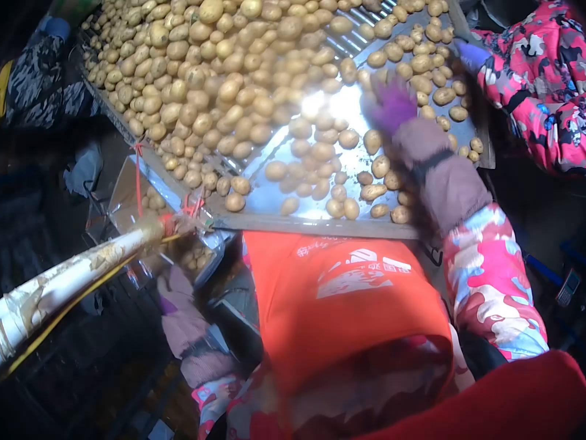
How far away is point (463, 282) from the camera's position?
216 mm

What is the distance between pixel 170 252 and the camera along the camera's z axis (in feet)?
2.205

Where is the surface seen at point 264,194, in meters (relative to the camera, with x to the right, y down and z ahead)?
(-0.068, -0.062, 0.540)

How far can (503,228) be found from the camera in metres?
0.214

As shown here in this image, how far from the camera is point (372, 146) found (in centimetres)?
48.2

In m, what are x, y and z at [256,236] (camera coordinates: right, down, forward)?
(-0.091, 0.042, 0.564)

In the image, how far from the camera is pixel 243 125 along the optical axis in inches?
18.28

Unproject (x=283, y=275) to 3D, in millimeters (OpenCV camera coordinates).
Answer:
(-21, 121, 482)

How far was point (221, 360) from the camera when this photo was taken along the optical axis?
37.8cm

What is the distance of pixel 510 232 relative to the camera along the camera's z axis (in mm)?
206

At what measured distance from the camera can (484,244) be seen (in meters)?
0.220

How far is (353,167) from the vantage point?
495mm
